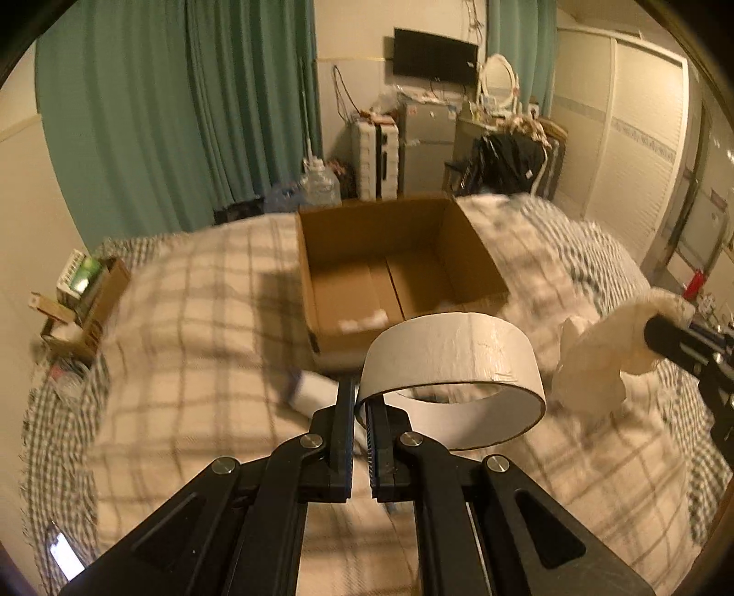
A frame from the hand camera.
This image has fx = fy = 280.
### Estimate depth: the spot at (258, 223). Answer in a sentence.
The spot at (258, 223) sits 1.7 feet from the camera.

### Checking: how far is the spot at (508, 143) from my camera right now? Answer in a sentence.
Relative to the camera, the spot at (508, 143) sits at a depth of 3.6 feet.

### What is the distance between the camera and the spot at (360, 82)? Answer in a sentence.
The camera sees the spot at (360, 82) at a depth of 5.3 feet.

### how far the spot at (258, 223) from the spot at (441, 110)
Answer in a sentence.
The spot at (258, 223) and the spot at (441, 110) are 5.9 feet apart.

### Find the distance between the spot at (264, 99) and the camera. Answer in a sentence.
The z-distance from the camera to the spot at (264, 99) is 5.2 feet.

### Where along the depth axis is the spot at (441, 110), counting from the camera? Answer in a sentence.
The spot at (441, 110) sits 5.1 feet from the camera.

